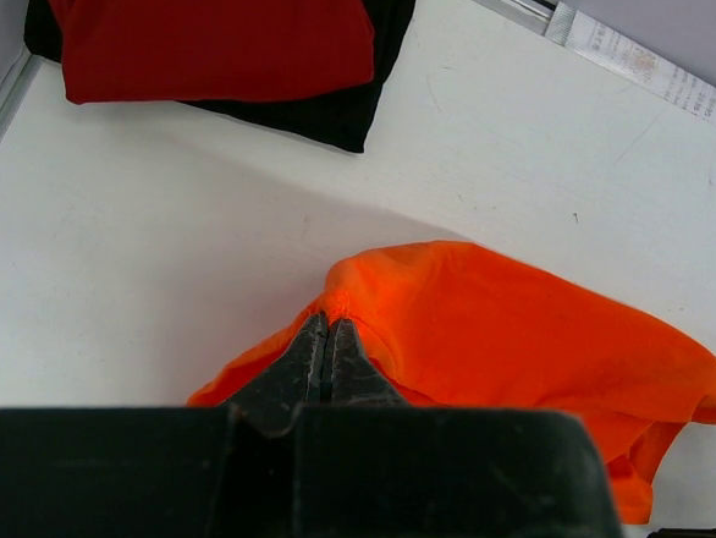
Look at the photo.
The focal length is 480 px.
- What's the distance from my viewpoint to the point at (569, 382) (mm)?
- 436mm or so.
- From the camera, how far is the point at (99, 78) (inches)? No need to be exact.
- Around 14in.
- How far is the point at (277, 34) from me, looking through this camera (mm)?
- It's 376mm away.
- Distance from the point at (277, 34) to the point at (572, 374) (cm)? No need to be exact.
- Straight line: 39cm.
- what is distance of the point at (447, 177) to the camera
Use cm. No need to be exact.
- Approximately 46cm.
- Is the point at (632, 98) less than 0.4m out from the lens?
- no
